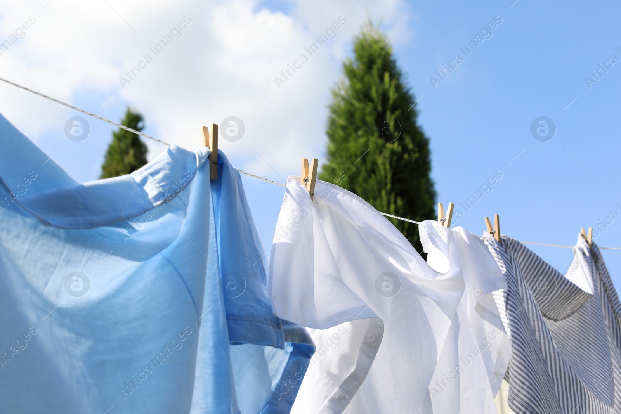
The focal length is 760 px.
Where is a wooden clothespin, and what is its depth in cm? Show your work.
Location: (214, 148)
Edges: (211, 124), (215, 179)
Span in the image = sqrt((215 - 211)^2 + (179 - 124)^2) = 55 px
True span: about 7.0 cm
Distance = focal length * true span / span in the image = 760 * 7.0 / 55 = 96.7 cm
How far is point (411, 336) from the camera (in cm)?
104.5
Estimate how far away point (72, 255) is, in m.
0.867
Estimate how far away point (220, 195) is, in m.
0.962
